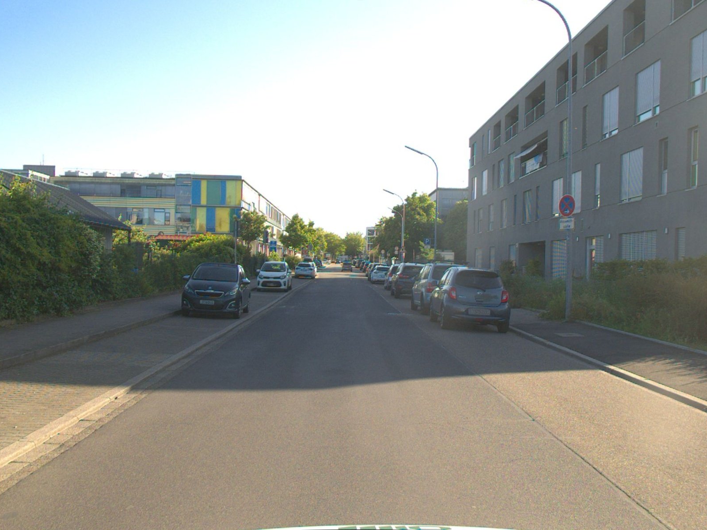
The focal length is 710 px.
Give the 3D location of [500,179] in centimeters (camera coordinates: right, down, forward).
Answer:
(1365, -753, 6601)

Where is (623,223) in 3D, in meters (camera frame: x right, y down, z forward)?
(13.89, -2.02, 36.62)

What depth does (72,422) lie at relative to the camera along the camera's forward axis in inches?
272

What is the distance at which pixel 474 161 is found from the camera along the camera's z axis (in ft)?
256

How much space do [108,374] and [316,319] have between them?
34.3ft

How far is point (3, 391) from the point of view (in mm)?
8040

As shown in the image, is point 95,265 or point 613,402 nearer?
point 613,402

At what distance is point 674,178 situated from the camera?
31.1 metres

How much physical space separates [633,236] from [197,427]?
32733mm

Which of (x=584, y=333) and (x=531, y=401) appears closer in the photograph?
(x=531, y=401)

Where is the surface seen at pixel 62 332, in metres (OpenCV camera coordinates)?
(-5.24, 1.16, 12.88)

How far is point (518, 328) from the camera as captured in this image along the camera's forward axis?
17.9m

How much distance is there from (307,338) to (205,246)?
27.0 m

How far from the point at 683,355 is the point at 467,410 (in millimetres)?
6619

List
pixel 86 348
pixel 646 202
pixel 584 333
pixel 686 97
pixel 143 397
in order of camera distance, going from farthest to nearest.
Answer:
1. pixel 646 202
2. pixel 686 97
3. pixel 584 333
4. pixel 86 348
5. pixel 143 397

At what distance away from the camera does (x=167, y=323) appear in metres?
17.1

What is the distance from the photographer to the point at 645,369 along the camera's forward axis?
11261mm

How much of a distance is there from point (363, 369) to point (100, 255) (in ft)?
37.6

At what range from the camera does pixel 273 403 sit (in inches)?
303

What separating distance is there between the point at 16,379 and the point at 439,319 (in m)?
13.6

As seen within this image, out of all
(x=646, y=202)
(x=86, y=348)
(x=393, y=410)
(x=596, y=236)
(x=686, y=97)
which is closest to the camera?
(x=393, y=410)

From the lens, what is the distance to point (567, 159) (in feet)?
149

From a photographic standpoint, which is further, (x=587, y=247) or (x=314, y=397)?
(x=587, y=247)
